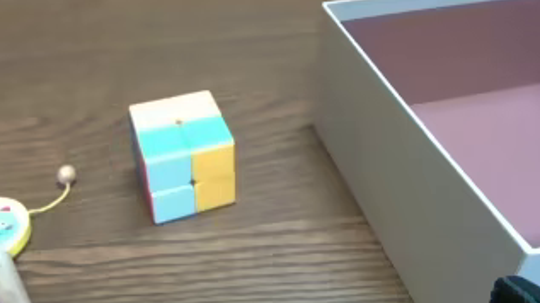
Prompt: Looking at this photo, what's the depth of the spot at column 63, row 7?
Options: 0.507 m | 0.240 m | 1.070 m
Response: 0.507 m

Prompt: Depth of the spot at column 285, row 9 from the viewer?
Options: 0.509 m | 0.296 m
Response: 0.509 m

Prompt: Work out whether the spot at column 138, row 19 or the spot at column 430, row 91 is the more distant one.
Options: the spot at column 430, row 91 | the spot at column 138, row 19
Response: the spot at column 138, row 19

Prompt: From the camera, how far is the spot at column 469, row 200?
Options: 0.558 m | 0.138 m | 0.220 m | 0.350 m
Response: 0.220 m

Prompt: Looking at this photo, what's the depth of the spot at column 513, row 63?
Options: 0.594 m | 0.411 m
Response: 0.411 m

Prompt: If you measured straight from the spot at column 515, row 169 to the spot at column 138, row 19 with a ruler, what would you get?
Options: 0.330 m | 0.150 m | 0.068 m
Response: 0.330 m

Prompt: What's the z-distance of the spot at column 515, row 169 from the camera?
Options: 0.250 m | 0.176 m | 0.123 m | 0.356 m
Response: 0.356 m

